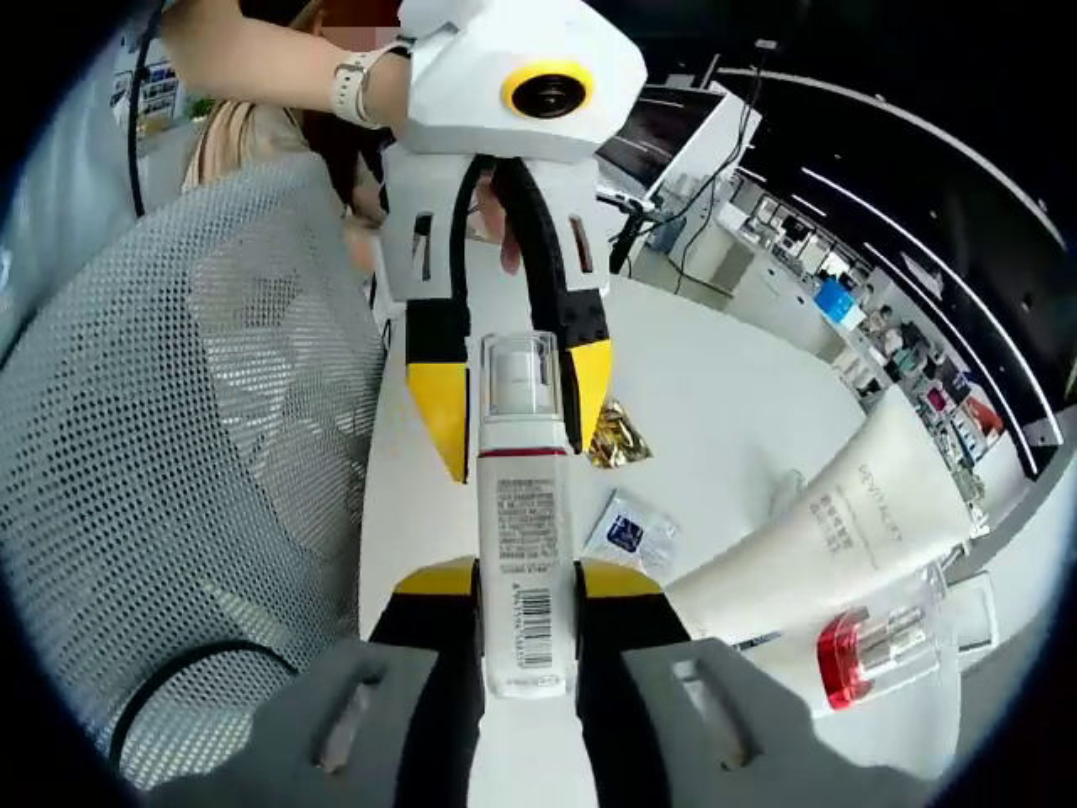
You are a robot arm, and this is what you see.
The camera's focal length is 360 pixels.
how wide the small bottle at (525,539) is? -> That'd be about 2.5 cm.
Could you estimate how far the small bottle at (525,539) is from the camera? -> Somewhere near 9.4 cm.
